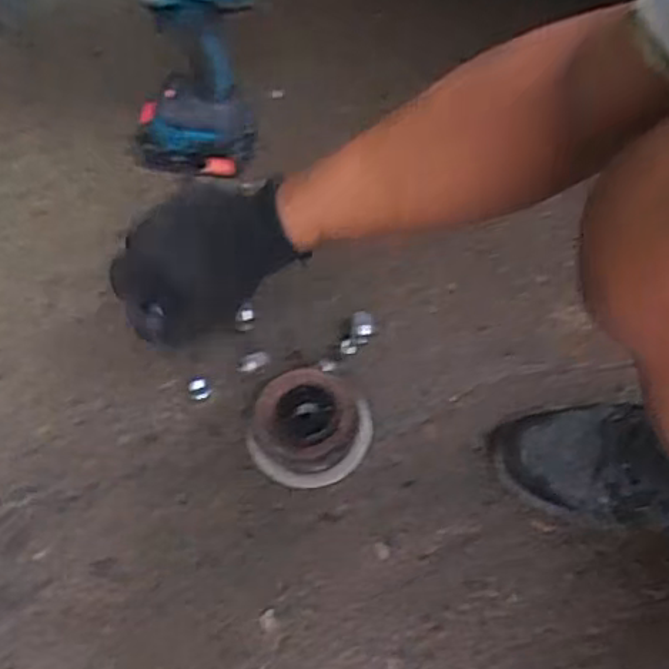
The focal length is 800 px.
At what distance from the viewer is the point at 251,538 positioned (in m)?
0.628

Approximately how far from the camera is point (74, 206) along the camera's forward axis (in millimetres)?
808

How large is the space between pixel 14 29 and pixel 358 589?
2.415 feet

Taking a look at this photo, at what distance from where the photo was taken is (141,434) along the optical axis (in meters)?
0.674

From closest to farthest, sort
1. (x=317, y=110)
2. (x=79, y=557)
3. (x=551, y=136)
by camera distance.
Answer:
(x=551, y=136), (x=79, y=557), (x=317, y=110)

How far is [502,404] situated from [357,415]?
0.137 meters

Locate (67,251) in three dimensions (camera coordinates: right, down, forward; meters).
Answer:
(-0.258, -0.077, 0.773)

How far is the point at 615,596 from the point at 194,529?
1.096ft

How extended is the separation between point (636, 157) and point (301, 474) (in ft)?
1.326

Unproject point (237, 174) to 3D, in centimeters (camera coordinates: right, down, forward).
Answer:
(-10.0, -15.9, 83.2)

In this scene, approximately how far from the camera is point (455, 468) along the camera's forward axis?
66.1cm

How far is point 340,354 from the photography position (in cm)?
71.2

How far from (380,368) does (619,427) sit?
20.4cm

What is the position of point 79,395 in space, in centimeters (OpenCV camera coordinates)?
(-22.6, 5.6, 69.4)

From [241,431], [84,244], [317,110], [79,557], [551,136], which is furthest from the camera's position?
[317,110]

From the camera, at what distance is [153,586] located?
60.0 centimetres

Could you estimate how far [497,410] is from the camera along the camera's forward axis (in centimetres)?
68.5

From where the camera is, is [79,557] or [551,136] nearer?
[551,136]

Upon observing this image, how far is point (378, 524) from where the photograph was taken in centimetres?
63.7

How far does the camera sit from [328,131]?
0.912 metres

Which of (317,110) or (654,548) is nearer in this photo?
(654,548)

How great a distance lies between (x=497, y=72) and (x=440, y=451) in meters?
0.325

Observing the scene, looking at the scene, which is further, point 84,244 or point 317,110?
point 317,110
